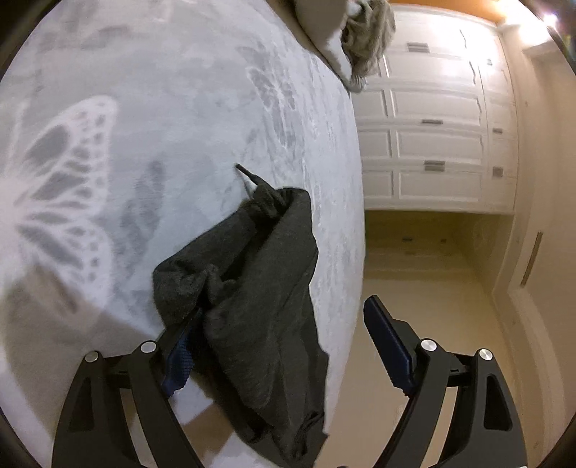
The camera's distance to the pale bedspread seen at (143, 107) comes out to 3 inches.
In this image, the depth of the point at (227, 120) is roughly 5 inches.
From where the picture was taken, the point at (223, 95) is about 5 inches away.
